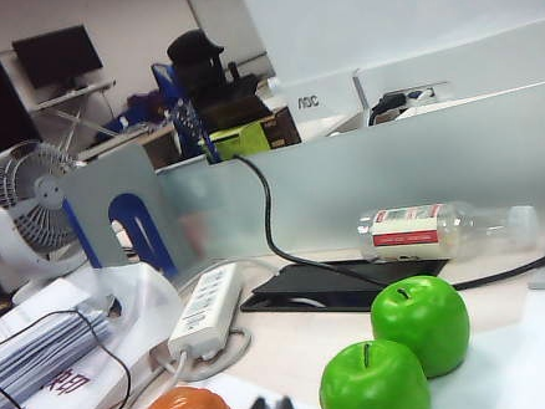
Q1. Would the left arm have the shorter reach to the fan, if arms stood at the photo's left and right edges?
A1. Yes.

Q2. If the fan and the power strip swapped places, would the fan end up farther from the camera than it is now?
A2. No.

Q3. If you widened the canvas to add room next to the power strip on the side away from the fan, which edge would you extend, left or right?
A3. Right.

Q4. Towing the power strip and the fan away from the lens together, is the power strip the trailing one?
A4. Yes.

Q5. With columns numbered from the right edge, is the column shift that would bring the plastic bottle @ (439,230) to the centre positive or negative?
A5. Positive.

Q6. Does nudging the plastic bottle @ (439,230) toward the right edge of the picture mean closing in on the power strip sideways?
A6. No.

